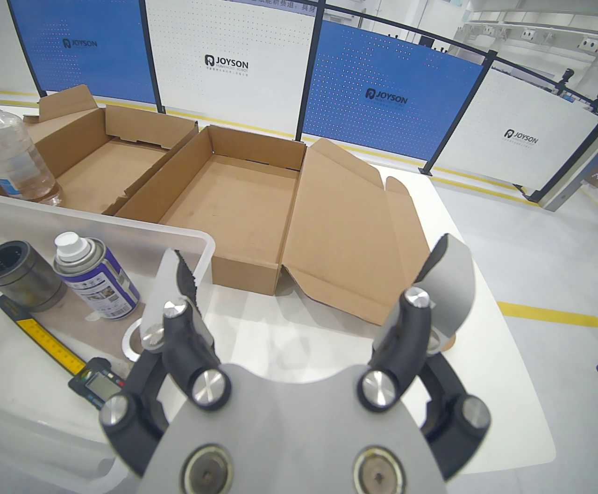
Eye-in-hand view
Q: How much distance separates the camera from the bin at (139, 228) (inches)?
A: Somewhere near 8.7 inches.
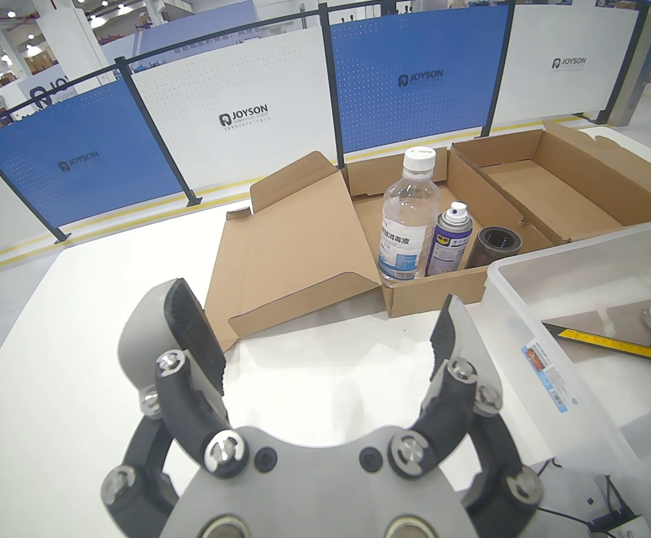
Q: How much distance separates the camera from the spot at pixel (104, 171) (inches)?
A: Somewhere near 83.8 inches.
